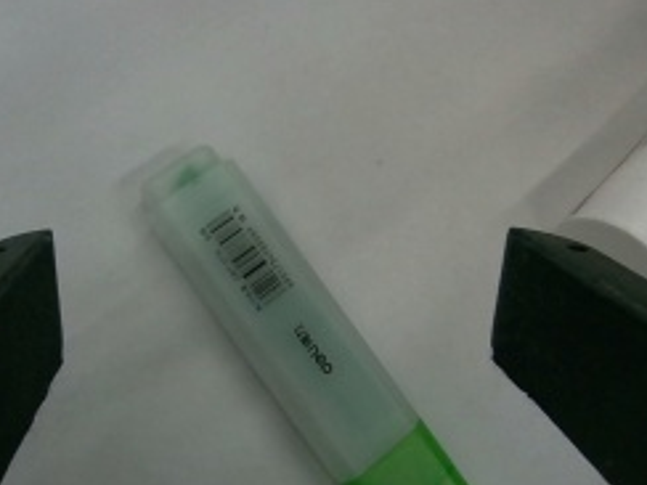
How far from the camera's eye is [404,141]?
16.4 cm

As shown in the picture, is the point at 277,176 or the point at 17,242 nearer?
the point at 17,242

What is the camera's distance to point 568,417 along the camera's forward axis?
9.0cm

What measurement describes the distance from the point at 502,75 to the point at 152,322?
12.2 centimetres

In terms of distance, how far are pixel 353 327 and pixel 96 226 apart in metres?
0.067

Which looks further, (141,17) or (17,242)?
(141,17)

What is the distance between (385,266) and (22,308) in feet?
0.324

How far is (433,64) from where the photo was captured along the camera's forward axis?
0.560ft

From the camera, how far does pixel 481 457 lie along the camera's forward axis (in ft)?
0.511

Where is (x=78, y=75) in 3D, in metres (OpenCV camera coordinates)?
(-0.064, -0.044, 0.141)

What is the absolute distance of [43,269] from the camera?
0.278 feet

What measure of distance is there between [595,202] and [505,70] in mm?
47

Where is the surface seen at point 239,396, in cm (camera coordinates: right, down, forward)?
(-2.1, 3.8, 14.1)

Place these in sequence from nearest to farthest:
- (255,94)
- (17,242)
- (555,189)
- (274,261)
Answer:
(17,242) → (274,261) → (255,94) → (555,189)

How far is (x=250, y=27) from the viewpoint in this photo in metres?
0.157

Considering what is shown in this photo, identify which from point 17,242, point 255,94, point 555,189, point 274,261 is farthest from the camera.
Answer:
point 555,189

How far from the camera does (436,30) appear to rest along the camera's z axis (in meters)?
0.173

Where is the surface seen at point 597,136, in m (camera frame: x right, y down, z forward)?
(0.079, -0.031, 0.182)

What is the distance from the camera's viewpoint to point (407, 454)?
0.442 ft

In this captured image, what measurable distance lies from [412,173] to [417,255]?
0.023 metres

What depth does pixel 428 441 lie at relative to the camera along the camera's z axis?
13.8 centimetres

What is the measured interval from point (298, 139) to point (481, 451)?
9.3cm

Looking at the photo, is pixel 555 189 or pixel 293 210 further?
pixel 555 189
